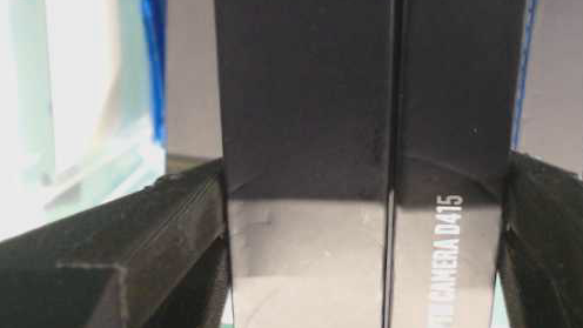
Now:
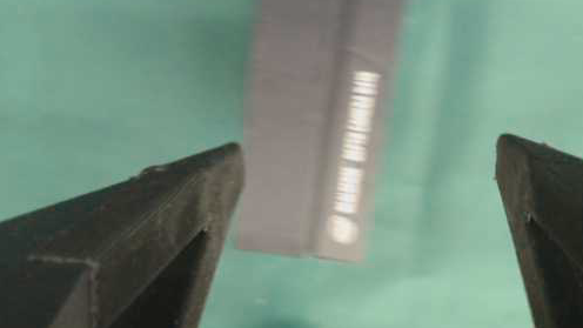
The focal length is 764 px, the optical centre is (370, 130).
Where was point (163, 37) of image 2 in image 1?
hidden
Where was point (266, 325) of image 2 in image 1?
out of view
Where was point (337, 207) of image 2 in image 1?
out of view
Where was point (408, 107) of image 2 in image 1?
out of view
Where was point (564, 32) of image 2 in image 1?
out of view
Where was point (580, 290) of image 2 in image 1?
on the gripper
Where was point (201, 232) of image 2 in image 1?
on the gripper
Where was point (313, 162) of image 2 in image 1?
out of view
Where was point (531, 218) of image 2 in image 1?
on the gripper
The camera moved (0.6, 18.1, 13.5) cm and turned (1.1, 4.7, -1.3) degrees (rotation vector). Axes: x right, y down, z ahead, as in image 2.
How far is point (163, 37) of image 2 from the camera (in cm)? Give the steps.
Match in image 1: hidden, so can't triangulate
Depth by eye ≈ 36.5 cm
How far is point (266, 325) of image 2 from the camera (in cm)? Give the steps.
Match in image 1: out of view, so can't triangulate
Depth by eye ≈ 42.1 cm
